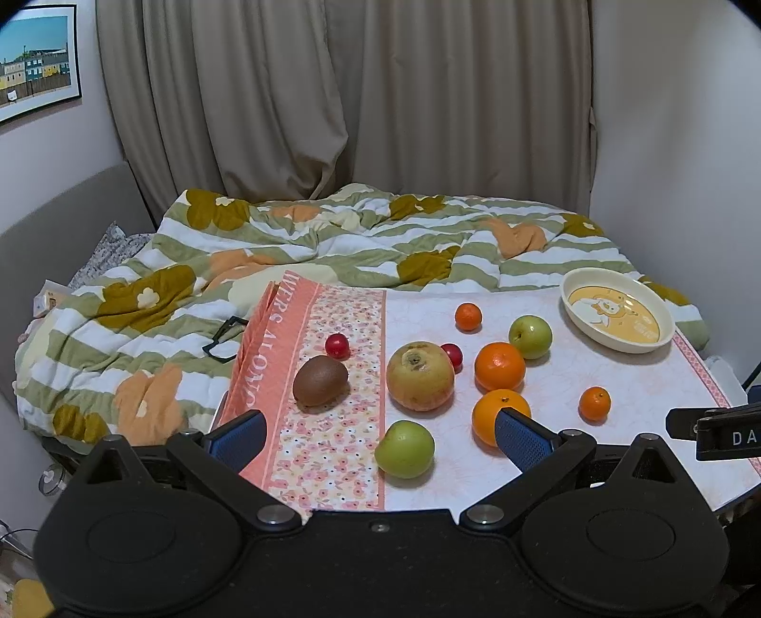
Width-wise, the brown kiwi comes in at 4.9 cm.
The camera's distance to the small red fruit near <336, 344> comes out to 43.2 cm.
Of the brown kiwi and the green apple near <405, 449>, the camera is farther from the brown kiwi.
Taking depth into account, the green apple near <405, 449> and the brown kiwi near <321, 378> are 12.8 cm apart.
